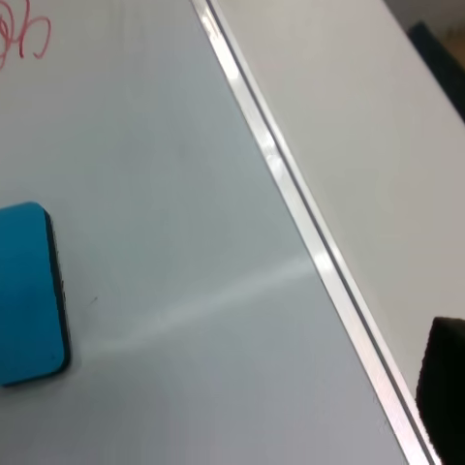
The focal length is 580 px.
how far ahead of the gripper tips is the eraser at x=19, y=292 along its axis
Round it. Approximately 25 cm
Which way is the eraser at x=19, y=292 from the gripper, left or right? Left
